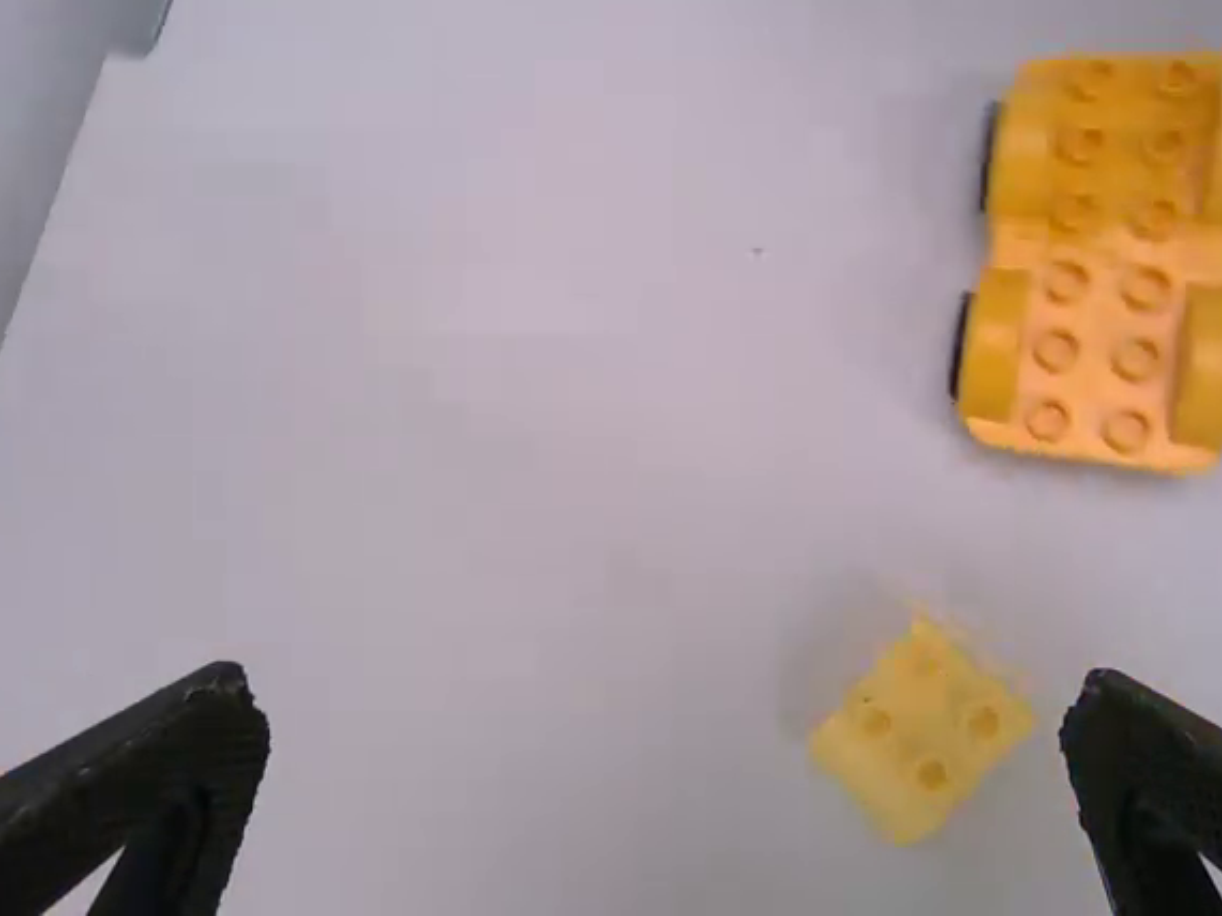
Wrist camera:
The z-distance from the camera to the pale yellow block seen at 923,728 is 19 centimetres.
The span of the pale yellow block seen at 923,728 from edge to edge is 4 centimetres.
